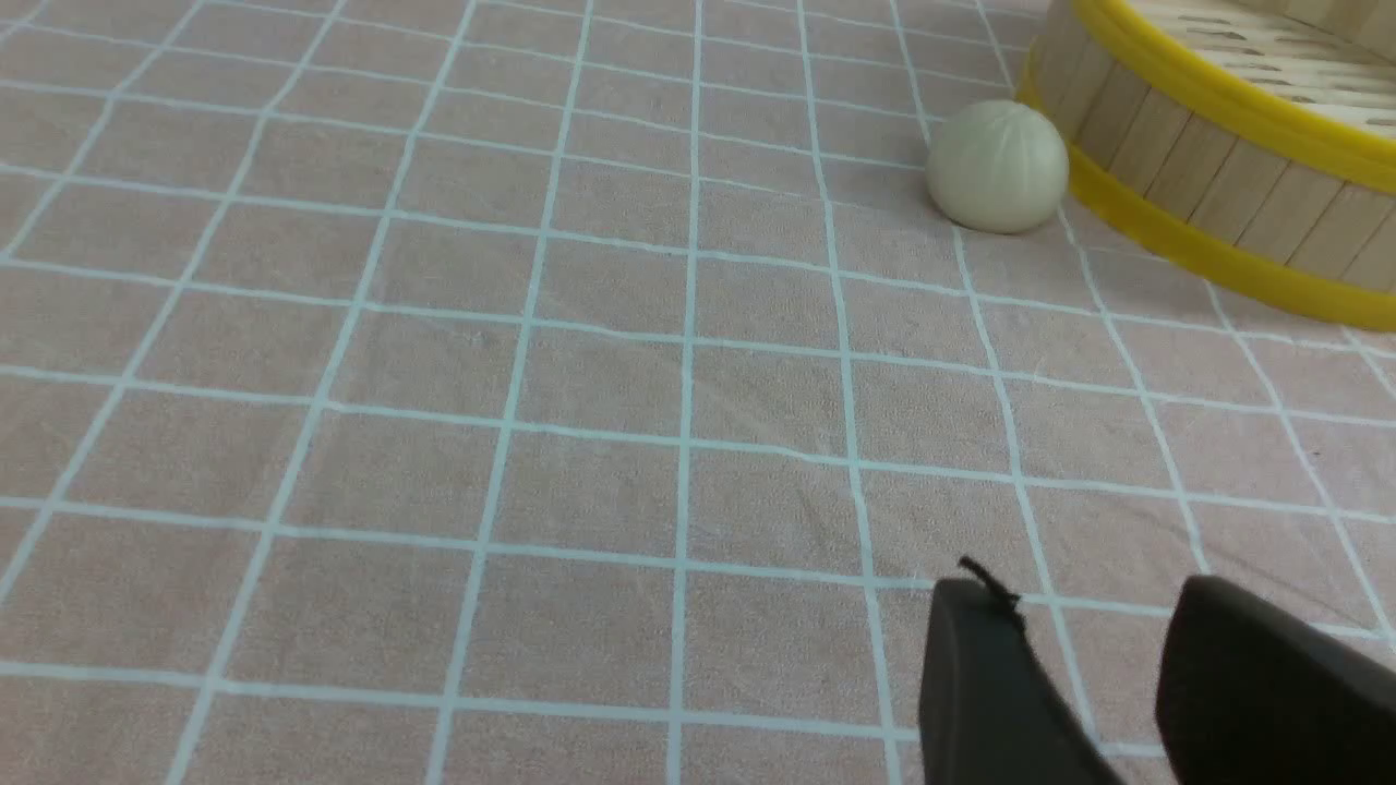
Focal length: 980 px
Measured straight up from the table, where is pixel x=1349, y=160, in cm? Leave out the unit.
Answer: 5.7
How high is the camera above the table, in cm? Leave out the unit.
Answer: 20.0
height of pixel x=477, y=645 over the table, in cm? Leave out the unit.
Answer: 0.0
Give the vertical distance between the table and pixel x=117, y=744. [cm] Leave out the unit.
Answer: 0.0
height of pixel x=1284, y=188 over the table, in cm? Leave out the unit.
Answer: 4.1
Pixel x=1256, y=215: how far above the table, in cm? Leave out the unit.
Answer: 2.8
